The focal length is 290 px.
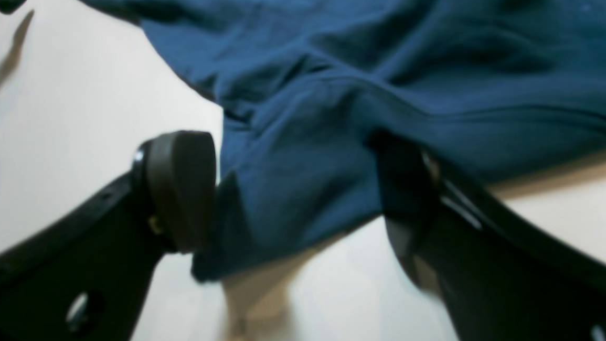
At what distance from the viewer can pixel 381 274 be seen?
9.8 cm

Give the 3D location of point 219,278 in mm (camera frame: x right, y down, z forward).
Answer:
(-32, 41, 109)

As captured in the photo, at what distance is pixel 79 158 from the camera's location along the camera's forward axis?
158 millimetres

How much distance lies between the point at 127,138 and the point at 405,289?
153 millimetres

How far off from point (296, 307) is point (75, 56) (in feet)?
0.720

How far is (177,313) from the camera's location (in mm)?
109

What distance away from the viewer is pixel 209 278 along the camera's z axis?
11.0 centimetres

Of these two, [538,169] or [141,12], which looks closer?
[538,169]

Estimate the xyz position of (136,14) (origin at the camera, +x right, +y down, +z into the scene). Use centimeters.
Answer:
(-11.0, -10.3, 18.8)

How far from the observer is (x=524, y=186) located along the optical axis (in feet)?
0.276

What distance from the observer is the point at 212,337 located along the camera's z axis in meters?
0.103

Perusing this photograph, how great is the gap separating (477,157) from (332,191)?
0.044 meters

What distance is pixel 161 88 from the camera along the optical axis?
0.159 m

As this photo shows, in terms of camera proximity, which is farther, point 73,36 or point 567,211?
point 73,36

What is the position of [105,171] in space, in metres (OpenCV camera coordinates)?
(-0.105, 0.001, 0.149)

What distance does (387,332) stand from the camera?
9.1 centimetres

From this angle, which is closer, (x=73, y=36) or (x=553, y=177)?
(x=553, y=177)

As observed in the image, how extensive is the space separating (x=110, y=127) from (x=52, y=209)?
54 mm

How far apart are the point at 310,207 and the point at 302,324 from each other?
0.041 m

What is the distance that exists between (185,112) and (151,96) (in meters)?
0.032

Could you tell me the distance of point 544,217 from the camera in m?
0.092
